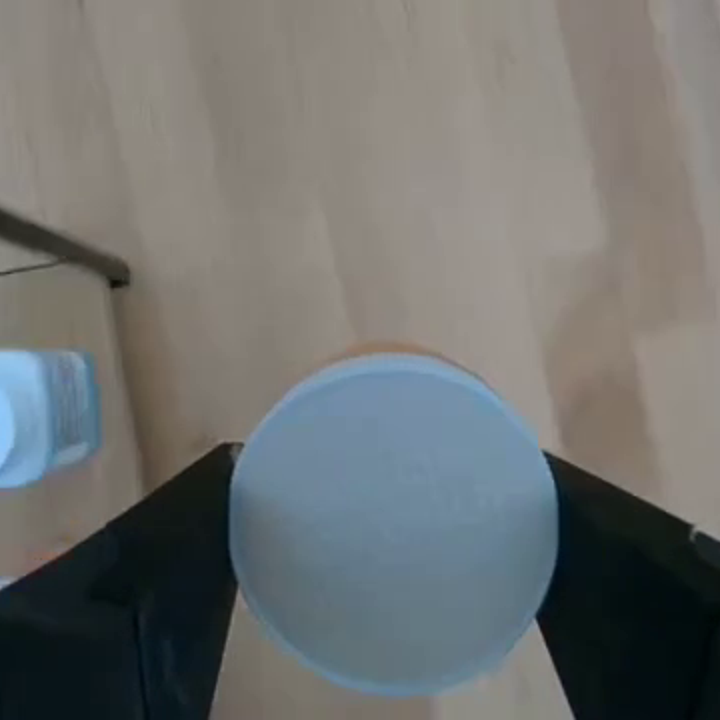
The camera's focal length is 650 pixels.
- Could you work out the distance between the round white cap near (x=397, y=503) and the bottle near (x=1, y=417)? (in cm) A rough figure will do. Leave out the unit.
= 17
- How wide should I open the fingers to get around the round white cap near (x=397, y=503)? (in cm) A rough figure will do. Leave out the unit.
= 5
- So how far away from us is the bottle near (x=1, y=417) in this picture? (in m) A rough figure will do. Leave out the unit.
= 0.21
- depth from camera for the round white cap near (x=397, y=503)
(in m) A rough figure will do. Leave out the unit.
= 0.09
